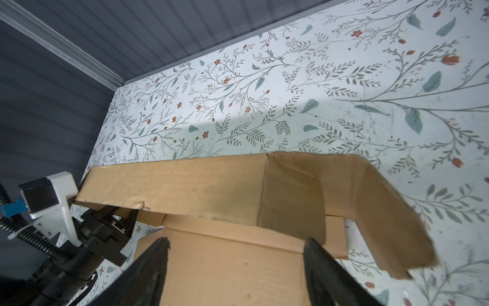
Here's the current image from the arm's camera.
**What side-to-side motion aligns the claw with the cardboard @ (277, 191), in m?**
right 0.029 m

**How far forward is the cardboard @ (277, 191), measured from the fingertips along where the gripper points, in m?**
0.026 m

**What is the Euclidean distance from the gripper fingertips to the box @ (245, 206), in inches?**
0.9 in

